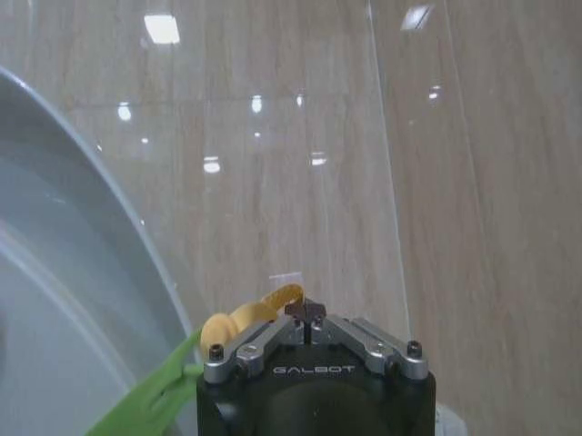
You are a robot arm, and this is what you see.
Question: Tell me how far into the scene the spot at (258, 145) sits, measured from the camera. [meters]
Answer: Looks like 0.749 m.

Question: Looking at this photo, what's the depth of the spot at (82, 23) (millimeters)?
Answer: About 767 mm from the camera.

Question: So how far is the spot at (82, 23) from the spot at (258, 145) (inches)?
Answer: Roughly 20.8 in.

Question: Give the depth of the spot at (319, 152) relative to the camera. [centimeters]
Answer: The spot at (319, 152) sits about 76.1 cm away.

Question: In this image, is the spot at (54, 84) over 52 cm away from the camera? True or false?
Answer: true

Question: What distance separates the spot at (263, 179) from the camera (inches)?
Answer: Looks like 29.0 in.

